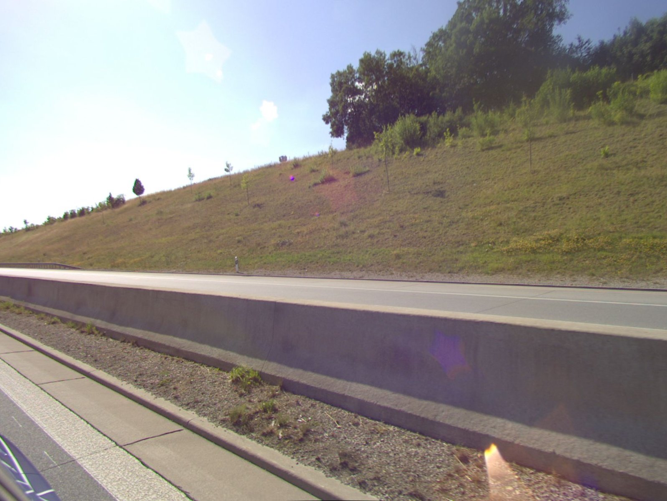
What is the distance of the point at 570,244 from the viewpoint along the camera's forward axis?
56.8 feet

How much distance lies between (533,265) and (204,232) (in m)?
36.8

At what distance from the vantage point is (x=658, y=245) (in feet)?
50.1

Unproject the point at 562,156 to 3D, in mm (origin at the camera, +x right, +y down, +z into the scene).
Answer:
(15411, -6139, 27661)

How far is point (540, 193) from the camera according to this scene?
23.5 metres

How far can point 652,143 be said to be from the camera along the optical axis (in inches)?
956

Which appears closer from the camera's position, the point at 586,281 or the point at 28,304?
the point at 28,304

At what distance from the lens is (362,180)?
41909 mm

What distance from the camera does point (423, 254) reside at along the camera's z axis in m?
21.7

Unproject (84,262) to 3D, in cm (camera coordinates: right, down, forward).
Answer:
(-3242, 156, 5480)

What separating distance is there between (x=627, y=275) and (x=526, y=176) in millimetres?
13462

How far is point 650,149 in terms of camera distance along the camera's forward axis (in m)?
23.4

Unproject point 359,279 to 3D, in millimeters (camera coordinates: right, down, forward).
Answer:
(1304, 1375, 20257)

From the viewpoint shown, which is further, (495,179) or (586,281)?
(495,179)

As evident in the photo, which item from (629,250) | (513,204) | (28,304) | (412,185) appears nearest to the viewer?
(28,304)

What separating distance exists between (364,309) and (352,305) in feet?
2.53

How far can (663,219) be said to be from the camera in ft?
54.6

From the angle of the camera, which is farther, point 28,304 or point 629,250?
point 629,250

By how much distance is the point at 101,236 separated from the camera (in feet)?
241

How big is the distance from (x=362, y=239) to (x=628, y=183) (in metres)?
14.6

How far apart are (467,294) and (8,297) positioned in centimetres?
1348

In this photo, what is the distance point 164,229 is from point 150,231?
4.08 m

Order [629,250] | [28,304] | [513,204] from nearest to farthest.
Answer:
[28,304] → [629,250] → [513,204]
